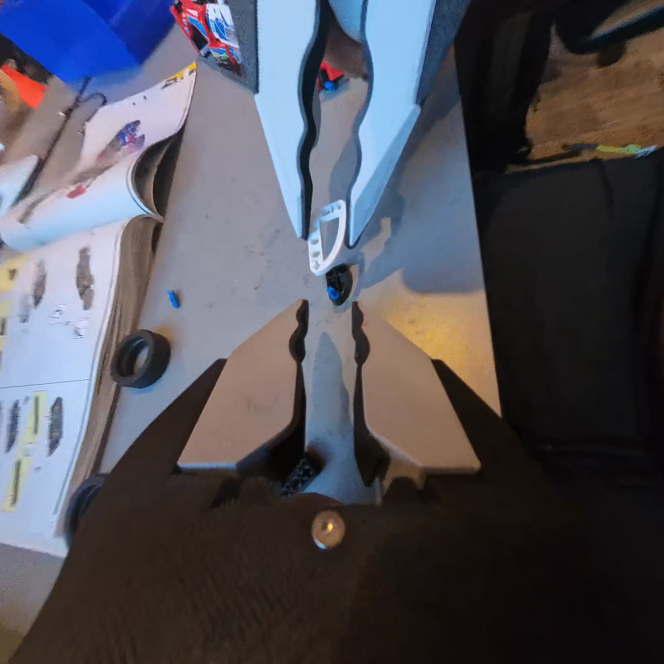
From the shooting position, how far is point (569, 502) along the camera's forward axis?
182 mm

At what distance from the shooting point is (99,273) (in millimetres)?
234

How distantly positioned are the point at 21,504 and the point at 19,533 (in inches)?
0.70

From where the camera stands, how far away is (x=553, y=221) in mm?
235

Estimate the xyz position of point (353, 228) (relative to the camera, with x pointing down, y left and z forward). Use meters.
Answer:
(-0.052, -0.011, 0.143)

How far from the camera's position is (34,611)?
178 mm

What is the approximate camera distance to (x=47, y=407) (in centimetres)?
22.0

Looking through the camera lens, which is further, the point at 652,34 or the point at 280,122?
the point at 652,34

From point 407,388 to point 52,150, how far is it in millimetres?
668

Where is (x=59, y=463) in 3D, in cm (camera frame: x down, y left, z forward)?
(9.1, 18.8, 19.7)

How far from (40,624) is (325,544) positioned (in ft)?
0.144

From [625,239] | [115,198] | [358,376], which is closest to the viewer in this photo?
[358,376]

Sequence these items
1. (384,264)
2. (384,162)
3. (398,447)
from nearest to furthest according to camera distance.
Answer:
(398,447) < (384,162) < (384,264)

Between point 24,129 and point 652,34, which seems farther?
point 652,34

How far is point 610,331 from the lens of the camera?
0.657 ft

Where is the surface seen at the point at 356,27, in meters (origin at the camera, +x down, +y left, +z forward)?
(-0.140, -0.011, 0.130)

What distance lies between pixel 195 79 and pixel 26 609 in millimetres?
520

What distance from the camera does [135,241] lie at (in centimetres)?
24.6

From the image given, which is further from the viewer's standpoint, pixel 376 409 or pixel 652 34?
pixel 652 34

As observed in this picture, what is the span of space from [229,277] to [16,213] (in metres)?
0.282

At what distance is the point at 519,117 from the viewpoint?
0.751 m

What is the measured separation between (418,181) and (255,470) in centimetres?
19.4

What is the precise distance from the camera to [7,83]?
1.339ft
